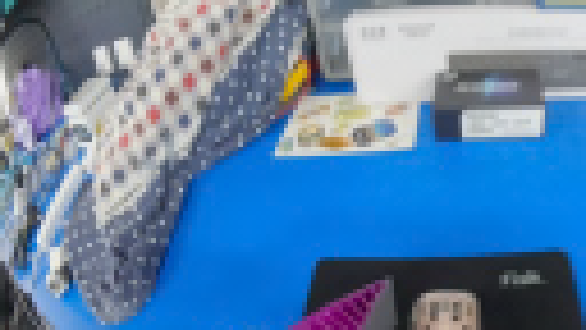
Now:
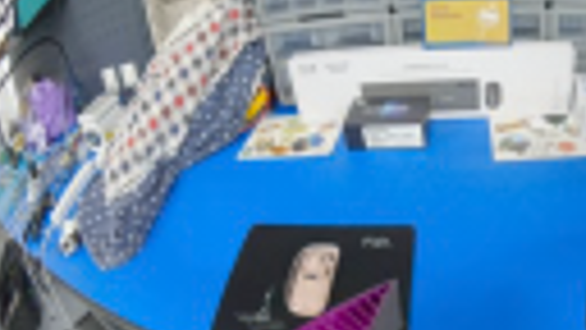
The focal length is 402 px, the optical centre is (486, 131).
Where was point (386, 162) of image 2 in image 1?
[494, 157]
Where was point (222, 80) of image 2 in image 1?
[247, 51]
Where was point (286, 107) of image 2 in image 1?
[333, 84]
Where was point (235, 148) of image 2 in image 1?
[269, 142]
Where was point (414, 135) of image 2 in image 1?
[531, 121]
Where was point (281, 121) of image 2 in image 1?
[328, 102]
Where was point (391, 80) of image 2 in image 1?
[490, 48]
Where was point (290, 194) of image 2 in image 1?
[367, 209]
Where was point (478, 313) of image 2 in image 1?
out of view
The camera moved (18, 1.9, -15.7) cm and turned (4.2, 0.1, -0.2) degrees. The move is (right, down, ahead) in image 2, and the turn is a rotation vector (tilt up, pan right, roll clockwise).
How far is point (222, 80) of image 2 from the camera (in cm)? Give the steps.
Match in image 1: (247, 51)
Lens distortion: too large to triangulate
Estimated depth ≈ 67.8 cm
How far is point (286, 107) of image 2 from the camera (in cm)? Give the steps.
Match in image 1: (333, 84)
Lens distortion: too large to triangulate
Estimated depth ≈ 83.1 cm
